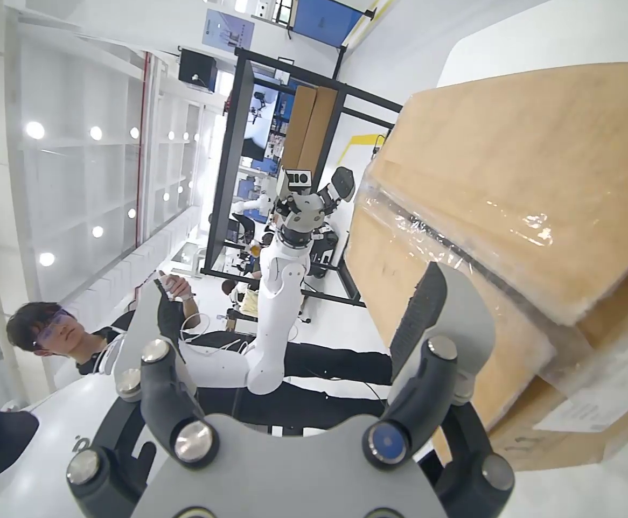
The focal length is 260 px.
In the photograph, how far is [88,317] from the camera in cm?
366.0

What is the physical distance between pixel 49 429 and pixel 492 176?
0.540 m

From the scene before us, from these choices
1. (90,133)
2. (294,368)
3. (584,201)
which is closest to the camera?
(584,201)

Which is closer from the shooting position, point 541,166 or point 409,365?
point 409,365

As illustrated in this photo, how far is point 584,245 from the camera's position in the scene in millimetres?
120

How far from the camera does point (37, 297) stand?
2.991 meters

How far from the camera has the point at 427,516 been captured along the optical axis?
4.8 centimetres

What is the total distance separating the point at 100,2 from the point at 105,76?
4.378ft

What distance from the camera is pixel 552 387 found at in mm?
127

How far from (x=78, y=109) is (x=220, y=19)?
7.925 ft

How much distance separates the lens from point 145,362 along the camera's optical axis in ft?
0.245

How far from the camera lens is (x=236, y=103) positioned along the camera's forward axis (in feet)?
2.567

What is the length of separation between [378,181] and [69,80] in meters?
4.809

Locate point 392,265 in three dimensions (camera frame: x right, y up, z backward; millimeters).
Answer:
(85, -10, -287)

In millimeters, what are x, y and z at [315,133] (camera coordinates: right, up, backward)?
(6, 410, -846)

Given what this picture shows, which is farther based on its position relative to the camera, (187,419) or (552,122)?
(552,122)

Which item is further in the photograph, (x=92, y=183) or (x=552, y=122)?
(x=92, y=183)

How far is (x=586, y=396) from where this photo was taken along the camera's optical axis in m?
0.123

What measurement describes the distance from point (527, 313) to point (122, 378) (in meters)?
0.185

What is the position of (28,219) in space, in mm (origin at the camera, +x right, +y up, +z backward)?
(-3532, 478, -2904)

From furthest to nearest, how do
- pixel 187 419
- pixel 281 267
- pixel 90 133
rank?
pixel 90 133 > pixel 281 267 > pixel 187 419

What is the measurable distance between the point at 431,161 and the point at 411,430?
0.246 m

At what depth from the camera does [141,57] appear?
12.751 feet
